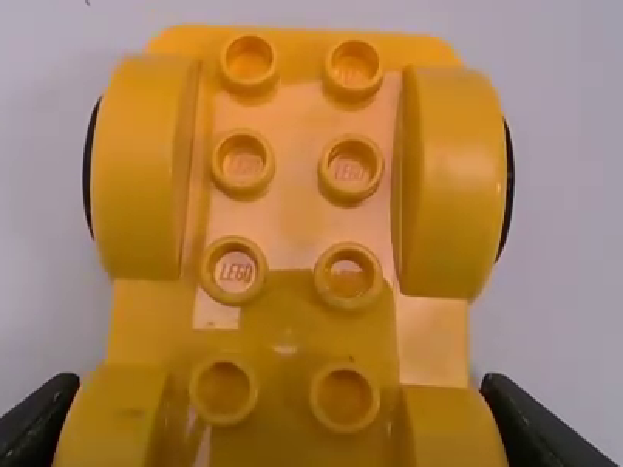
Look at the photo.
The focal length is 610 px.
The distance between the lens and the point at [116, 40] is 4.5 inches.
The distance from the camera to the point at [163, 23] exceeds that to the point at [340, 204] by 1.1 inches.
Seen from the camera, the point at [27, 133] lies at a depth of 4.3 inches.
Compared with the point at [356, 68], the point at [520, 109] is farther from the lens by 0.9 inches.
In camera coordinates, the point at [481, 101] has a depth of 3.3 inches.
